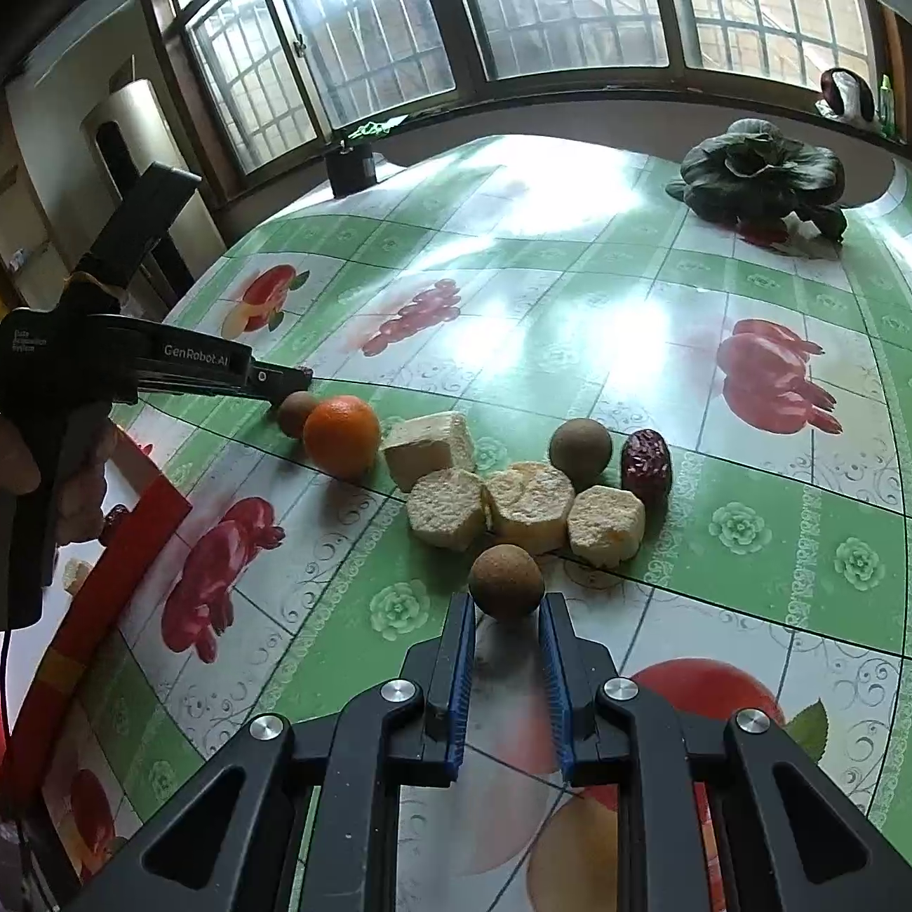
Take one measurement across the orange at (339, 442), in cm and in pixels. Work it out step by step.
Actual size ≈ 3.5 cm
Edges: (330, 476), (352, 396)
Size in pixels = √((352 - 330)² + (476 - 396)²) = 83 px
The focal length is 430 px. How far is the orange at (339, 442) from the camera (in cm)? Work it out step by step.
Distance = focal length · actual size / size in pixels = 430 · 3.5 / 83 = 18.1 cm
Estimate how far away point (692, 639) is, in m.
0.118
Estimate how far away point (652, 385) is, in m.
0.182
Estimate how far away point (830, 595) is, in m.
0.111
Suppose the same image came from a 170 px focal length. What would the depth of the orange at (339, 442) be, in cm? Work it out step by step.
Distance = focal length · actual size / size in pixels = 170 · 3.5 / 83 = 7.2 cm
